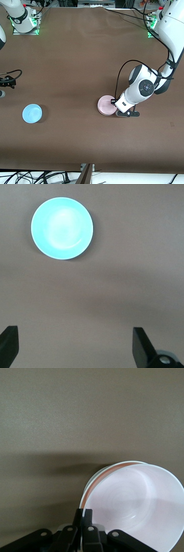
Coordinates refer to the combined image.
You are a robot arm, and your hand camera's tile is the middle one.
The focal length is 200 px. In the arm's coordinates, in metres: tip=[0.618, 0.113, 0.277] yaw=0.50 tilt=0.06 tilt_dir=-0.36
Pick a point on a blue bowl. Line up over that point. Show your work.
Blue bowl: pixel (62, 228)
Going straight down, the gripper lands at: (79, 267)
Offset right in the image ≈ -0.034 m
Offset up in the image ≈ 0.087 m
Image right, in the arm's axes = (cos(yaw), sin(yaw)) = (cos(0.50), sin(0.50)) = (0.878, 0.479)
Image up, in the arm's axes = (-sin(yaw), cos(yaw)) = (-0.479, 0.878)
Move = offset right * image right + offset up * image up = -0.034 * (0.878, 0.479) + 0.087 * (-0.479, 0.878) = (-0.072, 0.060) m
New position = tip + move = (0.618, 0.113) + (-0.072, 0.060) = (0.546, 0.173) m
Length of the move = sqrt((-0.072)^2 + 0.060^2) = 0.094 m
Lined up before moving (within 0.02 m)? 0.094 >= 0.02, so no
